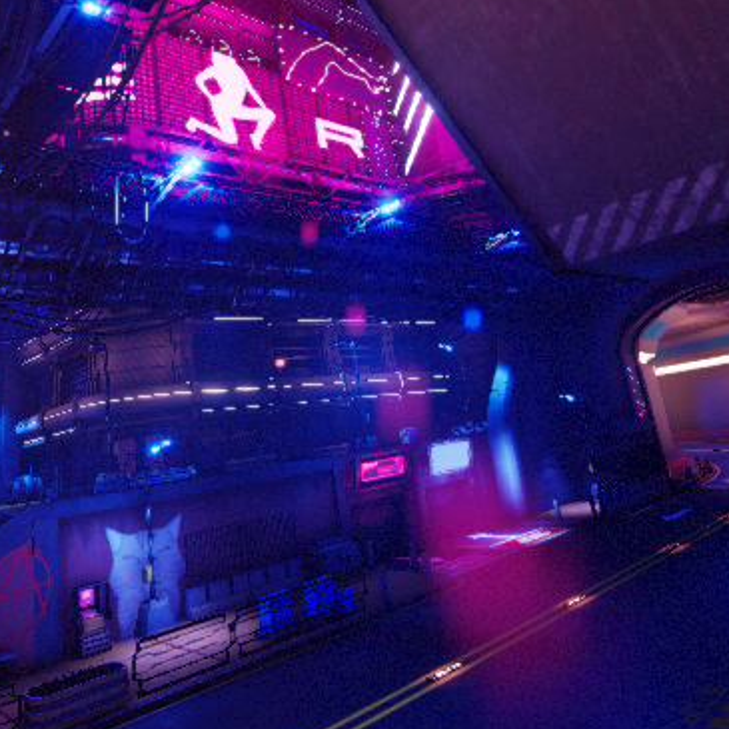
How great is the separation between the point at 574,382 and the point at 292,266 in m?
24.4

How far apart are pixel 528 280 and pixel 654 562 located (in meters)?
13.7

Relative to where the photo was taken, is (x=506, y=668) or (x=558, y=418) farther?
(x=558, y=418)

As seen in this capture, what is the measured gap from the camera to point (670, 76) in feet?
22.8

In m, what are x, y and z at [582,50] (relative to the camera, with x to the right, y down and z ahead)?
(2.51, -3.65, 7.06)

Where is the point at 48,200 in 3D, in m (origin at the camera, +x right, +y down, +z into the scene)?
(-8.22, -4.29, 15.71)

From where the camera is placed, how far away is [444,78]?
26.1ft

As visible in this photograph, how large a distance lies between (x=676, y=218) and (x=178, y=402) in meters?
26.2

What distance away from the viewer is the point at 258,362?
116 feet

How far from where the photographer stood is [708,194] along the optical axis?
25.7 ft

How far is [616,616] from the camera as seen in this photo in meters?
19.0

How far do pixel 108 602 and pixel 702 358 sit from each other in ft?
221

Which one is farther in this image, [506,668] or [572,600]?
[572,600]

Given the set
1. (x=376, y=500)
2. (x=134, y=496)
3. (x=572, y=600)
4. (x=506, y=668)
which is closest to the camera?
(x=506, y=668)

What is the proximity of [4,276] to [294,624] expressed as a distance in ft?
42.7

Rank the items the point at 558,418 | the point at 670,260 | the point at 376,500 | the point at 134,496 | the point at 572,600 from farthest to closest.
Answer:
the point at 558,418 > the point at 376,500 > the point at 134,496 > the point at 572,600 > the point at 670,260

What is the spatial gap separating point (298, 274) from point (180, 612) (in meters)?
12.7

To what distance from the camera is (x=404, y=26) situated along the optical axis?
7.62 meters

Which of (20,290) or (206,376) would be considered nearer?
(20,290)

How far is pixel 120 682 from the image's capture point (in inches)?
636

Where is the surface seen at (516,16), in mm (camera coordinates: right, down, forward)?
(1768, -4075, 7038)

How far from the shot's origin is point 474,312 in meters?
30.9

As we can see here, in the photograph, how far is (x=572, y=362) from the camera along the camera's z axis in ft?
133
